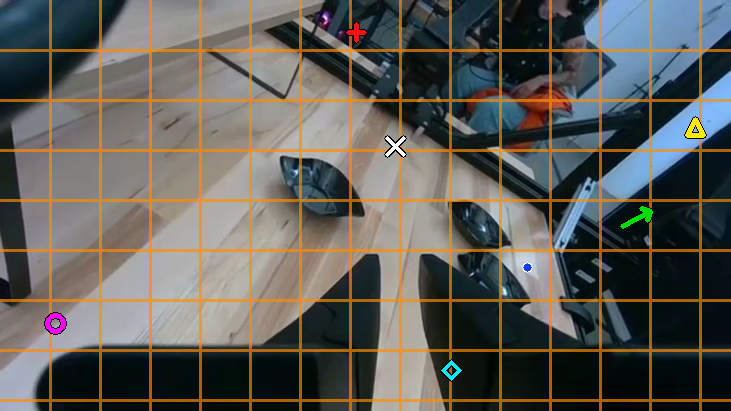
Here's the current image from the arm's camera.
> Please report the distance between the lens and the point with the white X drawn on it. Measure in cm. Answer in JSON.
{"estimate_cm": 62.3}
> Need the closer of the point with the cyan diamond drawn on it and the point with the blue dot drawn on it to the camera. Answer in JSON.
{"estimate": "point with the cyan diamond drawn on it"}
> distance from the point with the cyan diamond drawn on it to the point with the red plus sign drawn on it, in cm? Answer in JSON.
{"estimate_cm": 291.1}
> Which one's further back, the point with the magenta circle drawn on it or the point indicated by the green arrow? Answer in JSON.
{"estimate": "point indicated by the green arrow"}
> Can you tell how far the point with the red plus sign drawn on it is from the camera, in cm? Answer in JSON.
{"estimate_cm": 267.3}
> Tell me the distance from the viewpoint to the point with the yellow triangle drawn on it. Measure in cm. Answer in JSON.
{"estimate_cm": 291.2}
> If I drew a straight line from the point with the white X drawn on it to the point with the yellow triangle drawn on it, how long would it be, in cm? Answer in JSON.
{"estimate_cm": 347.5}
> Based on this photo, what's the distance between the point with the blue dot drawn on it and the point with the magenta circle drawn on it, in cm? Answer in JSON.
{"estimate_cm": 55.3}
